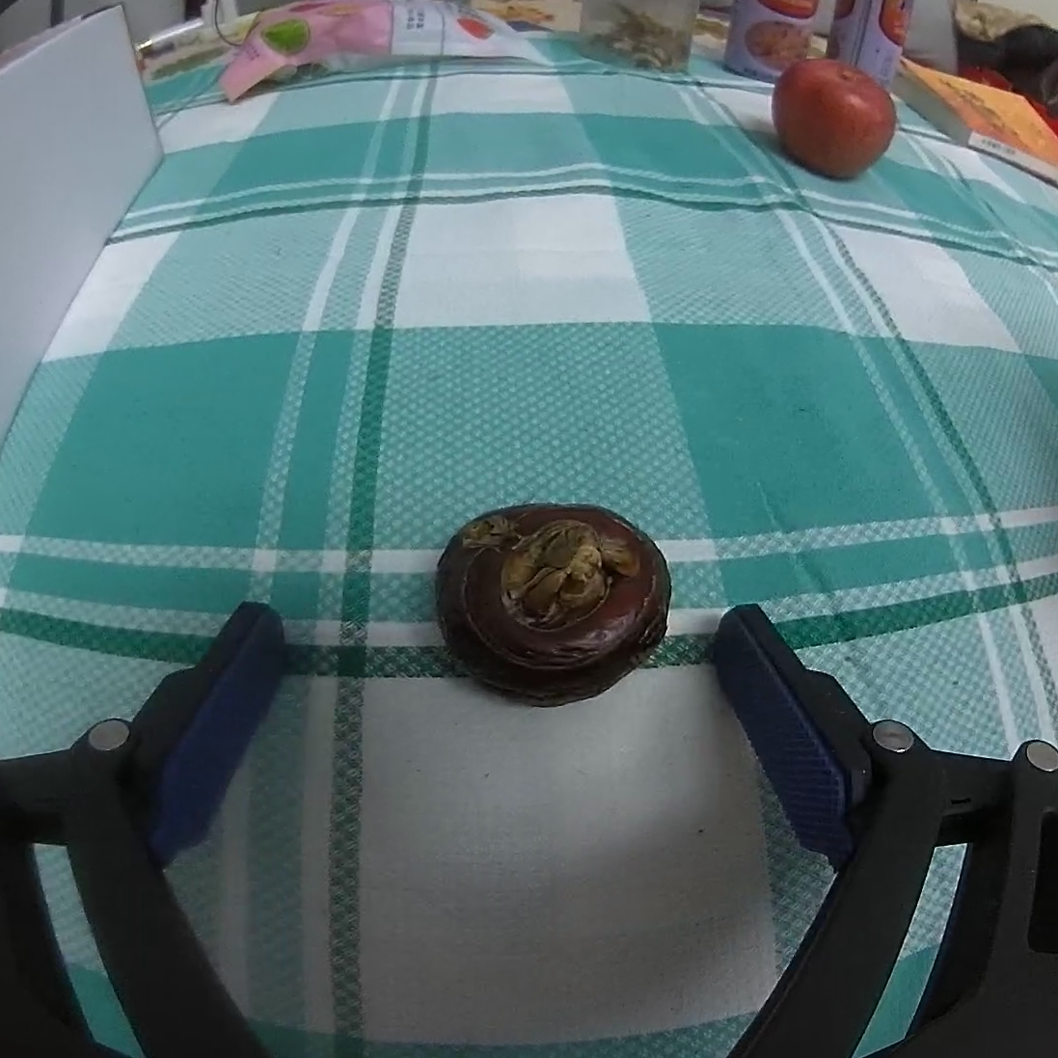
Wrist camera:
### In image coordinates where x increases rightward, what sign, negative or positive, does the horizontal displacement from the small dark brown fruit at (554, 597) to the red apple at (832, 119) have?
Positive

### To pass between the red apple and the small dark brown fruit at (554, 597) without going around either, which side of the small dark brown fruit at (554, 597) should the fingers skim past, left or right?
Right

